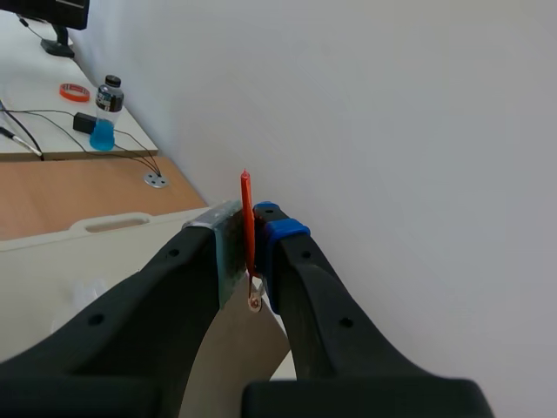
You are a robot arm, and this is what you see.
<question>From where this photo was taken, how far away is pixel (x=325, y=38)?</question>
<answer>70.0 centimetres.</answer>
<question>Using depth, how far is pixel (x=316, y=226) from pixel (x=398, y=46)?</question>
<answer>40.3 centimetres.</answer>
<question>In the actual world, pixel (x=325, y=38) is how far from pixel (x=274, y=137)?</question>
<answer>24.6 centimetres.</answer>
